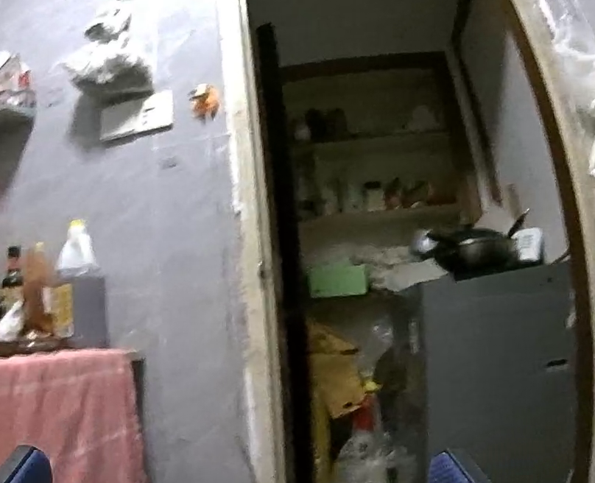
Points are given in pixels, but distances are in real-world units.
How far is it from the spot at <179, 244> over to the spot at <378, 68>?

Approximately 1.742 metres.

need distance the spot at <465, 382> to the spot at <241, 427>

roughly 0.609 metres

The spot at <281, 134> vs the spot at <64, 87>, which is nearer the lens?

That would be the spot at <64, 87>.

